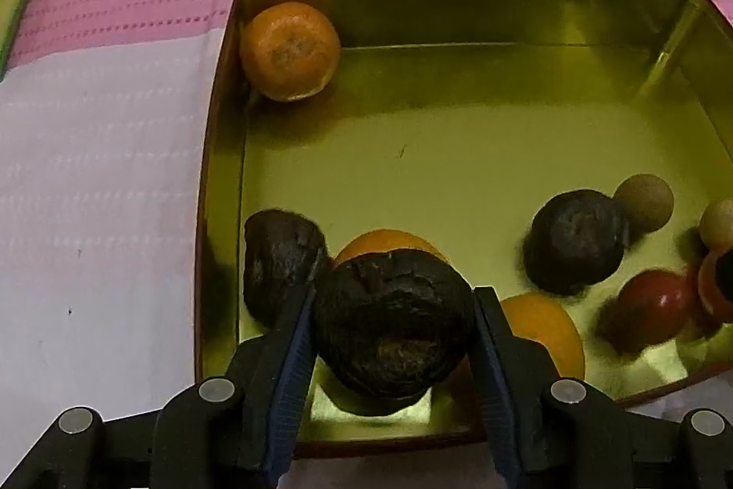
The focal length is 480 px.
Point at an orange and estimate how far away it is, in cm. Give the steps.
Position in the image: (290, 52)
Edges: (274, 5), (306, 99)
Size in the image = √((306 − 274)² + (99 − 5)²) = 99 px
True size ≈ 4.2 cm
Distance from the camera = focal length × true size / size in the image = 480 × 4.2 / 99 = 20.4 cm
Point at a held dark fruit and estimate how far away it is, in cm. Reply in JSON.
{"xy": [391, 329], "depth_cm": 10.4}
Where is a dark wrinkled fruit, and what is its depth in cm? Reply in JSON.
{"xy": [279, 261], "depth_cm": 14.0}
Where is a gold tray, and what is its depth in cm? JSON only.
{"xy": [685, 81], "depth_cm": 23.4}
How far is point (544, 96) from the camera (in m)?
0.22
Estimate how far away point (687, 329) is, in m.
0.16
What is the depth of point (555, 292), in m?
0.17
